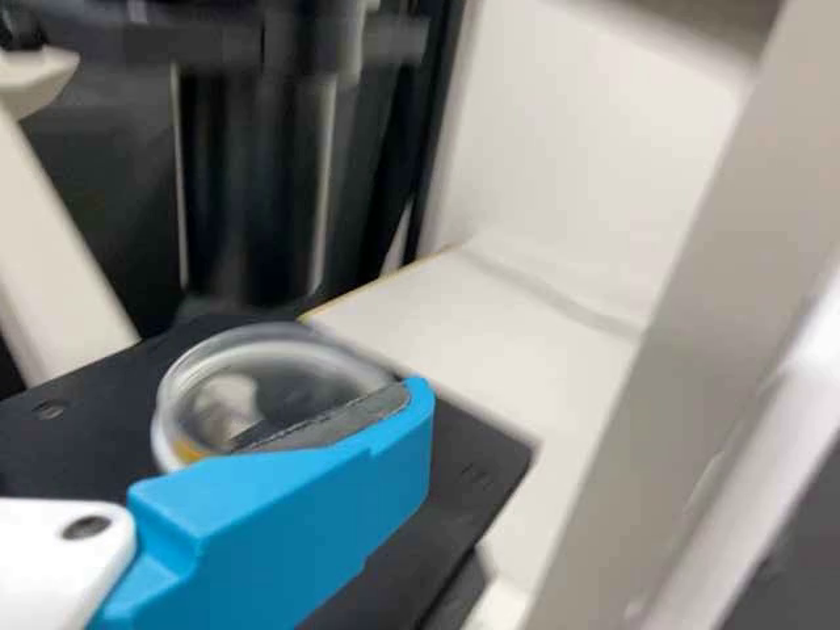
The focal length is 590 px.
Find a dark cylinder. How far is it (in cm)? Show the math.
Pixel: (255, 131)
Opposite edges: (255, 72), (255, 305)
Span in the image = 305 - 72 = 233 px
Physical span ≈ 6.8 cm
Depth = focal length * physical span / span in the image = 590 * 6.8 / 233 = 17.2 cm
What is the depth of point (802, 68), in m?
0.089
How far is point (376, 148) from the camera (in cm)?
101.6
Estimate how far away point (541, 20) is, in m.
0.856
